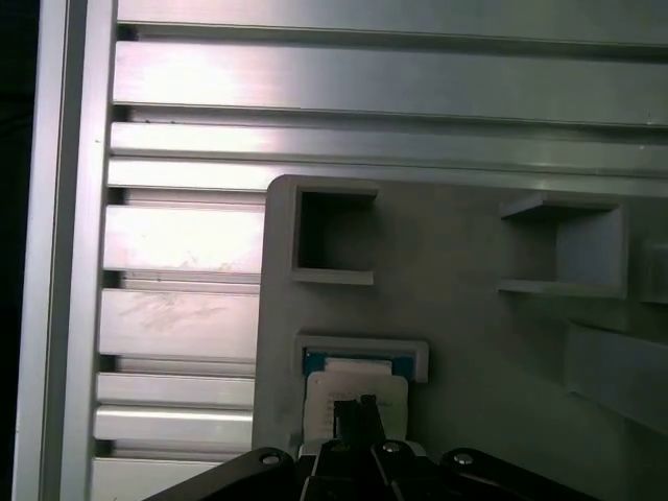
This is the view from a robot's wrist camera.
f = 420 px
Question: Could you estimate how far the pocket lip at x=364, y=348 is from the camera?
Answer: Its depth is about 0.177 meters.

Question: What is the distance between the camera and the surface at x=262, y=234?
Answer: Looks like 0.196 meters.

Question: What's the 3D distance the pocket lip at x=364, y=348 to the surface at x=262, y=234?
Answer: It's about 0.071 meters.

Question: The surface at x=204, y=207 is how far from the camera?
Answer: About 0.199 meters from the camera.

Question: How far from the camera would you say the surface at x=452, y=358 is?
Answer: I'd estimate 0.188 meters.

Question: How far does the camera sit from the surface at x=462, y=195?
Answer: Close to 0.191 meters.

